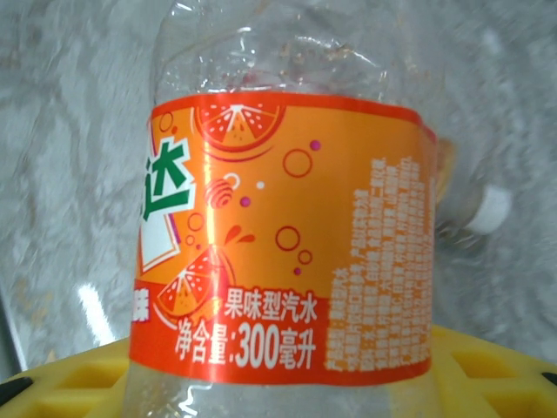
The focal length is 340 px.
(1) What is the distance between the bottle located at [287, 236] and the spot at pixel [299, 265], measured point to point? Reply in plain English.
Solution: The spot at pixel [299, 265] lies at a distance from the bottle located at [287, 236] of about 5 mm.
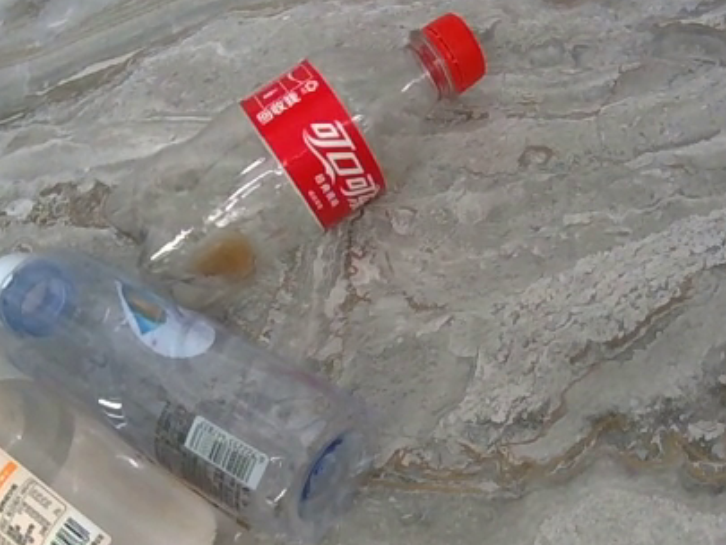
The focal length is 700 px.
(2) What is the distance between the spot at pixel [680, 165] and the spot at pixel [212, 508], measured point to point? Reply in plain English.
Solution: The spot at pixel [212, 508] lies at a distance from the spot at pixel [680, 165] of about 220 mm.
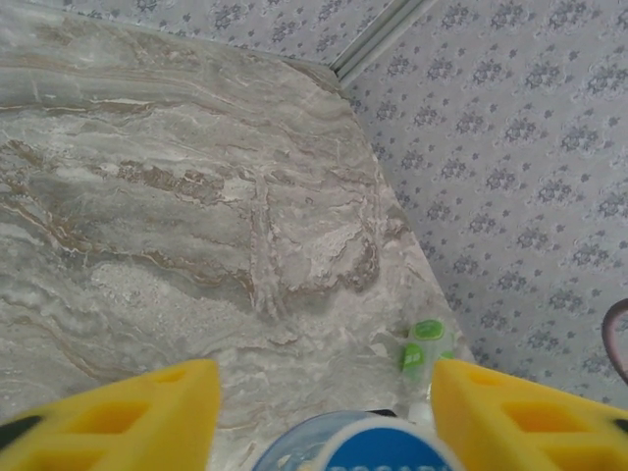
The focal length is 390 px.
(3) What is the distance between the spot at pixel [214, 35] and the green label located at [424, 345], measured point to point? Reply in plain English.
Solution: The green label located at [424, 345] lies at a distance from the spot at pixel [214, 35] of about 555 mm.
